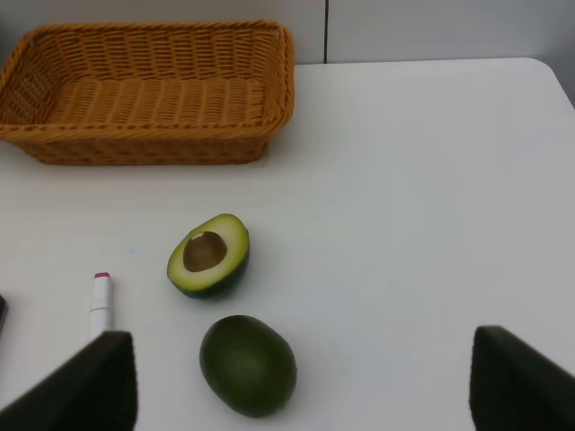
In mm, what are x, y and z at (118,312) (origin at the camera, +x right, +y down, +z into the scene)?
(-138, 78, 445)

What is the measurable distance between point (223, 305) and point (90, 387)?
36.1 cm

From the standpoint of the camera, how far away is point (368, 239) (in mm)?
498

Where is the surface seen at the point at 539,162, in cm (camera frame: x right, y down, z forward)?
(25.6, -5.6, 56.7)

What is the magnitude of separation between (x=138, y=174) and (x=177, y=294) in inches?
6.03

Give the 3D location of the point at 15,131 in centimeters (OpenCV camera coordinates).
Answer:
(-24.5, -7.6, 49.5)

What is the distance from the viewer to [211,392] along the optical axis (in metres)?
0.40

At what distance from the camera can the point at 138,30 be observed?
0.61 m

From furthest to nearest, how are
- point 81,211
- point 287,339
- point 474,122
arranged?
1. point 474,122
2. point 81,211
3. point 287,339

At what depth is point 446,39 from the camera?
2.168 feet

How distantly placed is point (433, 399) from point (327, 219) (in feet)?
0.61

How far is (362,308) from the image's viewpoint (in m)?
0.45

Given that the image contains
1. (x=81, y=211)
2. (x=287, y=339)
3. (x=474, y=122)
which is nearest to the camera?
(x=287, y=339)

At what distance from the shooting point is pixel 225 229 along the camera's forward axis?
456mm

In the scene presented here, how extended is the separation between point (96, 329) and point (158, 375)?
0.06 metres

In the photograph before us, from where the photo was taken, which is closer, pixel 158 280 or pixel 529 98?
pixel 158 280

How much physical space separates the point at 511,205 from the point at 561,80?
0.904 ft

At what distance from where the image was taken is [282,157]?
56.9 cm

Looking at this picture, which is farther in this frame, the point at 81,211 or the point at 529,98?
the point at 529,98

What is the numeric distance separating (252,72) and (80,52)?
19.6cm

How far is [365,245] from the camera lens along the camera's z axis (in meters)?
0.49

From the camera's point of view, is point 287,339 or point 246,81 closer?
point 287,339

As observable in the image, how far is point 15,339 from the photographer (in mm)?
428
